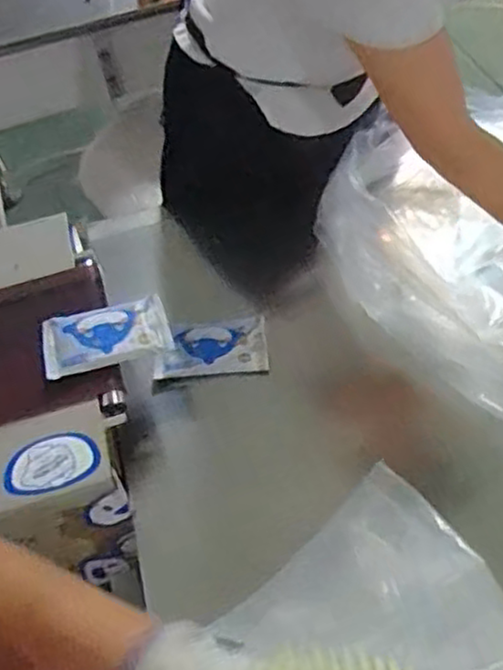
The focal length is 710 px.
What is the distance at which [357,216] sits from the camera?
923 mm

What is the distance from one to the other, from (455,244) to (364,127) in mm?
206

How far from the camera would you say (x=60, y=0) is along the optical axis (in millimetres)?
1318

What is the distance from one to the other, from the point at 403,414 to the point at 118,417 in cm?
65.8

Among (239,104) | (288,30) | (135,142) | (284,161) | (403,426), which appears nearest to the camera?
(288,30)

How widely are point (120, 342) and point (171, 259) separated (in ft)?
0.847

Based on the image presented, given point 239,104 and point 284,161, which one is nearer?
point 239,104

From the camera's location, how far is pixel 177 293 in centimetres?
101.9

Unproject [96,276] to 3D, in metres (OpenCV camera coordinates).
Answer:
(-0.196, -0.075, 0.898)

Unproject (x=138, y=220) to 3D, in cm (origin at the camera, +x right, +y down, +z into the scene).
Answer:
(-16.6, -16.9, 103.8)

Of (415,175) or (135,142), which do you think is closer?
(415,175)

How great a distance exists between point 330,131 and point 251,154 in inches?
4.26

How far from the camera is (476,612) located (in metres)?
0.637

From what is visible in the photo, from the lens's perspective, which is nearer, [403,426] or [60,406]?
[60,406]

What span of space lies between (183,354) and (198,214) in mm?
239

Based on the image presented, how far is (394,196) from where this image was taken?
3.317ft

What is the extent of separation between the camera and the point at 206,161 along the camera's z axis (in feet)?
3.095

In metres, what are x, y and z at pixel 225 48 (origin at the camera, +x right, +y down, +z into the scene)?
(-0.031, -0.339, 0.834)

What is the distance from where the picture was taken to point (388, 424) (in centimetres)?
129.1

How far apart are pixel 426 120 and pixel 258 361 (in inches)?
13.97

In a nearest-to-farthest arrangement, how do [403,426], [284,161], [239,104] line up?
[239,104], [284,161], [403,426]

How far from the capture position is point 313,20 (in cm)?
73.0

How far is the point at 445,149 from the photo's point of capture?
703mm
